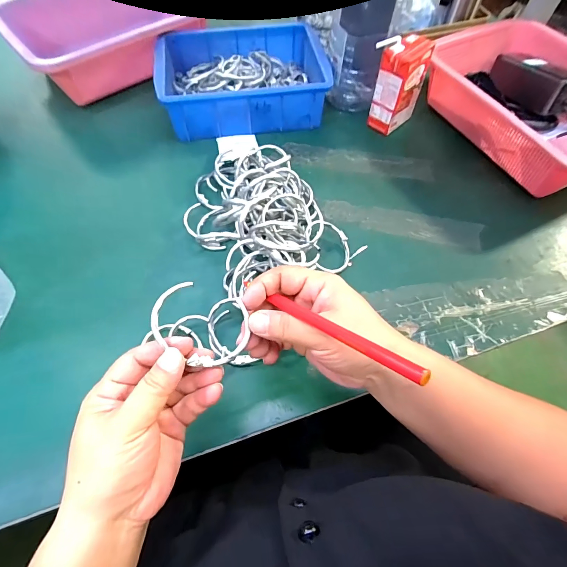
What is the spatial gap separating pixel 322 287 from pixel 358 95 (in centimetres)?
43.1

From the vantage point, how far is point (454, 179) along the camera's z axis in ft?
1.55

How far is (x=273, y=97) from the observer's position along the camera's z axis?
466mm

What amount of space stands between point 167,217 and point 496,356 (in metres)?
1.16

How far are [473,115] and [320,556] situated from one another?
543 millimetres

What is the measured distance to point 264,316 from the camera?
237 millimetres

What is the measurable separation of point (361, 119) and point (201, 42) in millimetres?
279

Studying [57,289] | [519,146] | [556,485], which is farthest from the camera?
[519,146]

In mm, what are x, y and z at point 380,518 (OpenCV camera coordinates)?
(54, 131, 187)

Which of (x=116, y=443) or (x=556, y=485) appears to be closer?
(x=116, y=443)

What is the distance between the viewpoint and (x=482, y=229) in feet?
1.42

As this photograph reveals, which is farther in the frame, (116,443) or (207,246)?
(207,246)

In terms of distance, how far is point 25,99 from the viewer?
1.810 feet

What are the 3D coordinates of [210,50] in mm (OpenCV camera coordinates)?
(-116, -373, 536)

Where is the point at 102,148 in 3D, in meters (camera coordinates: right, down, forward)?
(-0.275, -0.206, 0.510)

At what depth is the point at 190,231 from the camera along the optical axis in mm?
406

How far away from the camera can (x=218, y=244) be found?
1.350 feet

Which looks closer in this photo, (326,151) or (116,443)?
(116,443)

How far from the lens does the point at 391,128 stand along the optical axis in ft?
1.67

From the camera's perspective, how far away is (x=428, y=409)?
24.2cm

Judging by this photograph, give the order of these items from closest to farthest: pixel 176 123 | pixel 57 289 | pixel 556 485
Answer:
pixel 556 485 < pixel 57 289 < pixel 176 123

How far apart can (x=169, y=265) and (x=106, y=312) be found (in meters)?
0.09

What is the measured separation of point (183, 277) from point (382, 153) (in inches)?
13.34
